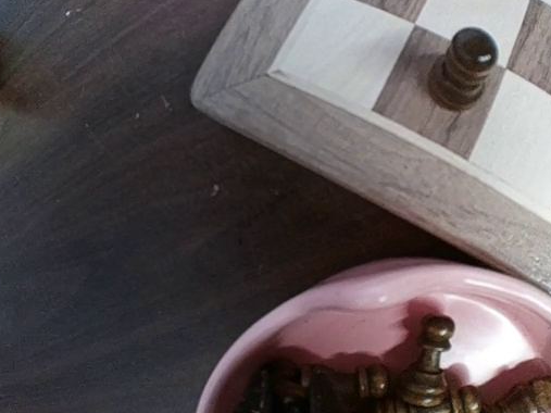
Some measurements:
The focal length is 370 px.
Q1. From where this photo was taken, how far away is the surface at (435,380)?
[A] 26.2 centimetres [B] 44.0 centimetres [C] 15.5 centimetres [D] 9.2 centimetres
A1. D

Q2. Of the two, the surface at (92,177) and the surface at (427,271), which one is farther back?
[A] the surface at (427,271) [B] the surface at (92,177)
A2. B

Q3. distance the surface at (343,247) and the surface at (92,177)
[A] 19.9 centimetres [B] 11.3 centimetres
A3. B

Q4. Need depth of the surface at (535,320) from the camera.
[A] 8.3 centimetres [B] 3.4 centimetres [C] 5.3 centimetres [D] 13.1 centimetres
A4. A

